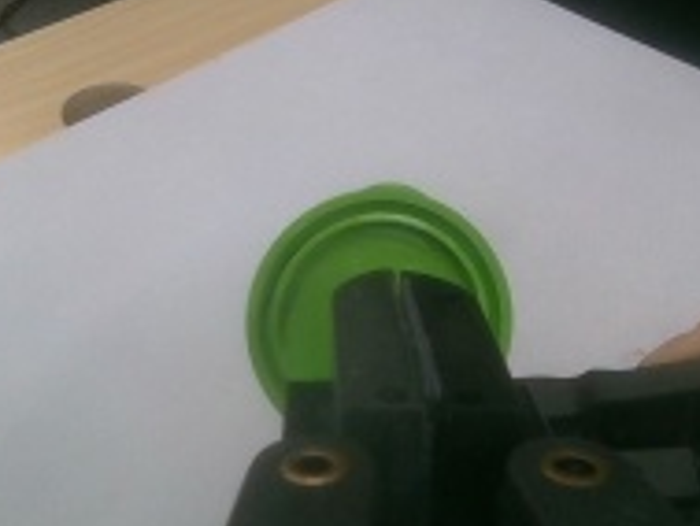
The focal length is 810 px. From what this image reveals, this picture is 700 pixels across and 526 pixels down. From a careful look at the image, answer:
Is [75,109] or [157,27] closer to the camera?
[75,109]

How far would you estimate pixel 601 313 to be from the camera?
0.306 metres

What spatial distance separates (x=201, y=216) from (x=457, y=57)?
0.610 ft

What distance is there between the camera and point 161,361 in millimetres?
257

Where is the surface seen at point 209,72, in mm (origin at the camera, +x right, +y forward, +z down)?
(-67, 382, -90)

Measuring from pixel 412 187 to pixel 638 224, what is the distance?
0.098 metres

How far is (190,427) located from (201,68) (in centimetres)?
20.1

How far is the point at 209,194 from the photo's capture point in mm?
319

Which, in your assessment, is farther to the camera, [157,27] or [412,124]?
[157,27]

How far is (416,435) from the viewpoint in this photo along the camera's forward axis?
0.263 ft

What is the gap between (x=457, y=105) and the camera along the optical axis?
1.290 feet

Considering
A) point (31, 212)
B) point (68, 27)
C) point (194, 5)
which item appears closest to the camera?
point (31, 212)

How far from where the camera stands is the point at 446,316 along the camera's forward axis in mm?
107

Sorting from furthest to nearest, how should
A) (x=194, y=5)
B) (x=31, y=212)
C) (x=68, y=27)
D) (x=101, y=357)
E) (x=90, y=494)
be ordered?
(x=194, y=5), (x=68, y=27), (x=31, y=212), (x=101, y=357), (x=90, y=494)

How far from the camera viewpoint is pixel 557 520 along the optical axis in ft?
0.213

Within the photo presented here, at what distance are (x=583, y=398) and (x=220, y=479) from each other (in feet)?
0.384

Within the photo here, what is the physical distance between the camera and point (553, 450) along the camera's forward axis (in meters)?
0.076

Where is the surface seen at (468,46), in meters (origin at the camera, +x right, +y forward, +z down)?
(0.063, 0.436, -0.116)

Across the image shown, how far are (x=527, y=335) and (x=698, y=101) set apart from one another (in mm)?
213

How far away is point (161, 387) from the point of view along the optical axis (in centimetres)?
25.0

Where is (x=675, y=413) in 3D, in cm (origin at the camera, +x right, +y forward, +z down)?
(6.0, 14.9, 2.8)

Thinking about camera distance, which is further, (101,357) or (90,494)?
(101,357)
